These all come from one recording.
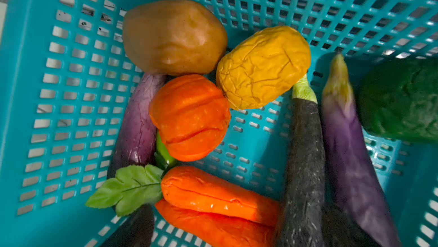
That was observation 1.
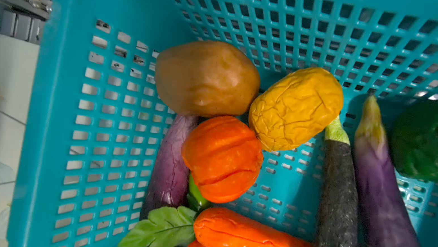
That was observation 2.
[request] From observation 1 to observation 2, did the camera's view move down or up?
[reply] up
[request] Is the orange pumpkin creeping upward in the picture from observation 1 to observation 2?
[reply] no
